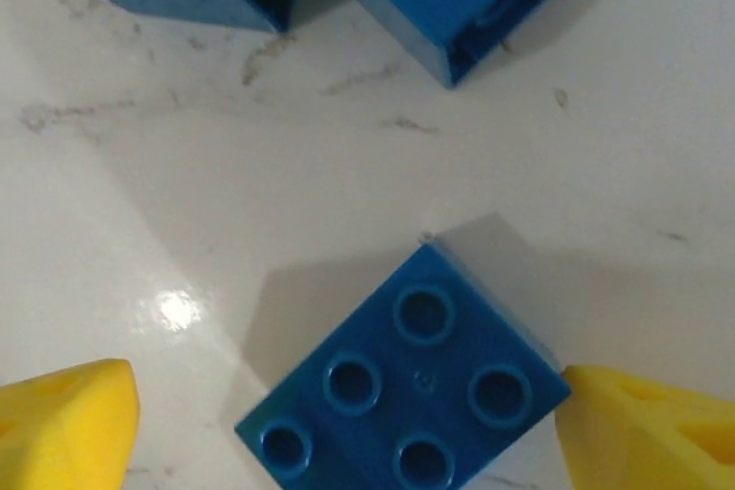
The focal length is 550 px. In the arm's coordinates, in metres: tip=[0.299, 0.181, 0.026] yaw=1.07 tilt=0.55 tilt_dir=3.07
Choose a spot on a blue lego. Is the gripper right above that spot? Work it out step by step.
Blue lego: pixel (425, 385)
Where the gripper would land: (348, 393)
Offset right in the picture ~ 0.014 m
Offset up in the picture ~ 0.004 m
Picture right, in the arm's axes = (cos(yaw), sin(yaw)) = (cos(1.07), sin(1.07)) = (0.480, 0.877)
Picture up, in the arm's axes = (-sin(yaw), cos(yaw)) = (-0.877, 0.480)
Move = offset right * picture right + offset up * picture up = 0.014 * (0.480, 0.877) + 0.004 * (-0.877, 0.480) = (0.003, 0.014) m
Target = tip + move = (0.299, 0.181) + (0.003, 0.014) = (0.302, 0.195) m
Distance to move = sqrt(0.003**2 + 0.014**2) = 0.014 m
Lined up (within 0.02 m)? 0.014 < 0.02, so yes
